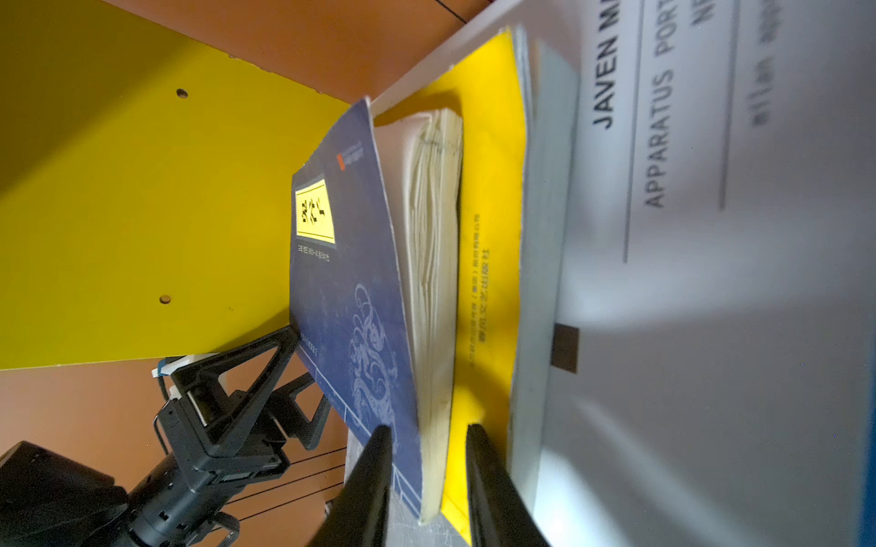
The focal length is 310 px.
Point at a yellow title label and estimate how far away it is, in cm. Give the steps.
Position in the image: (315, 224)
Edges: (307, 186), (316, 240)
Span in the image = √((316 - 307)² + (240 - 186)²) = 55 px
Physical span ≈ 3.1 cm
Distance from the camera = focal length × physical span / span in the image = 310 × 3.1 / 55 = 17.5 cm
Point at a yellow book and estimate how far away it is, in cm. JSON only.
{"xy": [479, 88], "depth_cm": 9.1}
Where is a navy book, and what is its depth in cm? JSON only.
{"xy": [345, 283], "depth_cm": 14.3}
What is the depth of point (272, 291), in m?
0.242
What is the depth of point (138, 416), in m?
0.459
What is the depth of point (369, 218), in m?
0.109
